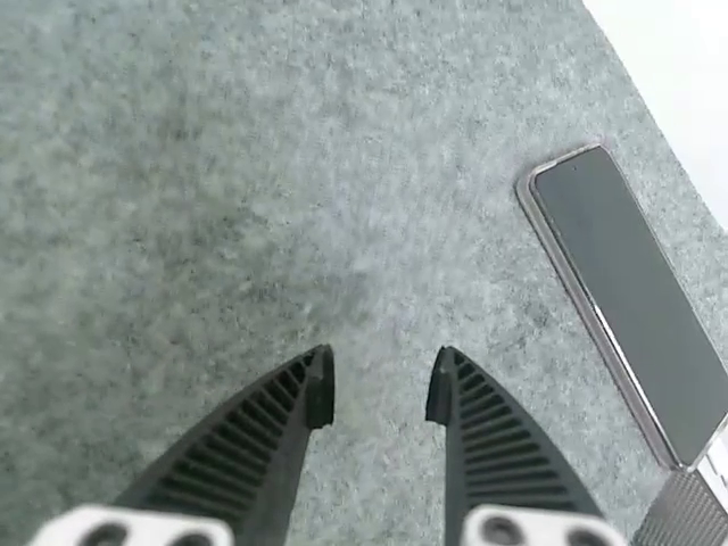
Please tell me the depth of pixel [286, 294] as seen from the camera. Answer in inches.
Around 7.6 in.

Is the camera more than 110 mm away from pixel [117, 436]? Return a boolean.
True

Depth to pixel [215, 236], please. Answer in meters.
Around 0.186 m.

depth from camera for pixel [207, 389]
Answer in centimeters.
Around 17.0 cm.

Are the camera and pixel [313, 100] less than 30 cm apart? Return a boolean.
True

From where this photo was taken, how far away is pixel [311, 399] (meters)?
Around 0.119 m.

